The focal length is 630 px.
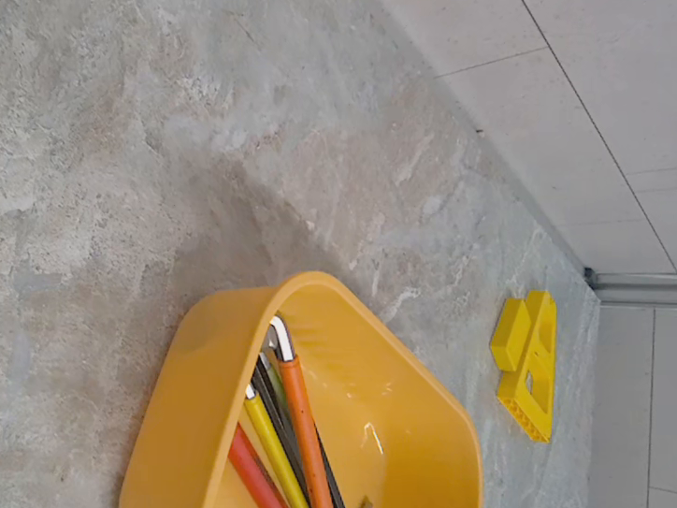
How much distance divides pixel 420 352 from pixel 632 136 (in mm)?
289

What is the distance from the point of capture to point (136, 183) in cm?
29.3

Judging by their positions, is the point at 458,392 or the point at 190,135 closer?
the point at 190,135

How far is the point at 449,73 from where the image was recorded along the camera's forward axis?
2.000ft

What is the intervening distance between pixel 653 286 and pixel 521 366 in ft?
1.118

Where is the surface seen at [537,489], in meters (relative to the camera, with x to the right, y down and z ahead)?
(0.181, 0.218, 0.743)

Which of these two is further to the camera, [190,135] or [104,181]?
[190,135]

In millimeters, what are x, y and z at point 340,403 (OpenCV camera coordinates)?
(-3, 90, 433)

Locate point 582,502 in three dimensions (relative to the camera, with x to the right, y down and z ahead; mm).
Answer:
(255, 263, 866)

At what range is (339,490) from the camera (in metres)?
0.430

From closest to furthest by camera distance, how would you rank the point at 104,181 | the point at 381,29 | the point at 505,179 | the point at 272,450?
the point at 104,181, the point at 272,450, the point at 381,29, the point at 505,179

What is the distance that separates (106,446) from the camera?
10.87 inches

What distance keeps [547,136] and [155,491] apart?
538mm

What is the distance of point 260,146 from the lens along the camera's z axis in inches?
14.88

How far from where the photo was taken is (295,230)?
0.405 meters

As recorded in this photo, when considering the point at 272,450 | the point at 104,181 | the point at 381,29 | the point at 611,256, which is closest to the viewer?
the point at 104,181

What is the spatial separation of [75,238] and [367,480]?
27.5cm

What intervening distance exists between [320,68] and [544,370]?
0.414 m

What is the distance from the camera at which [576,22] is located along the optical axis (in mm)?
546

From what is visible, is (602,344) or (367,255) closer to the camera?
(367,255)

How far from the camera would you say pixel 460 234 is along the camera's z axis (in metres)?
0.610

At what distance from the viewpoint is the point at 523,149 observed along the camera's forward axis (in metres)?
0.715

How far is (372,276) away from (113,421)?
9.60 inches
